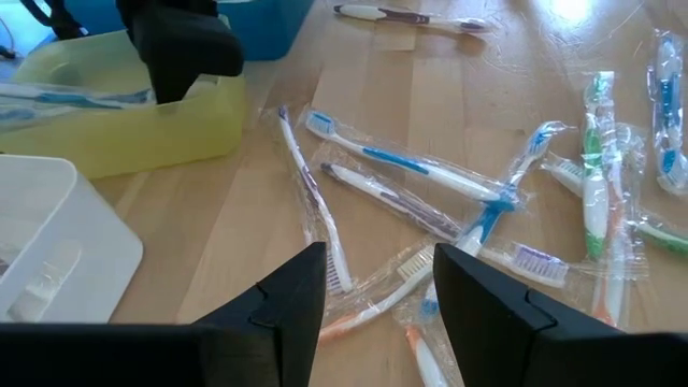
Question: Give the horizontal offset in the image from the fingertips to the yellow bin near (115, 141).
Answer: Something like 20.1 centimeters left.

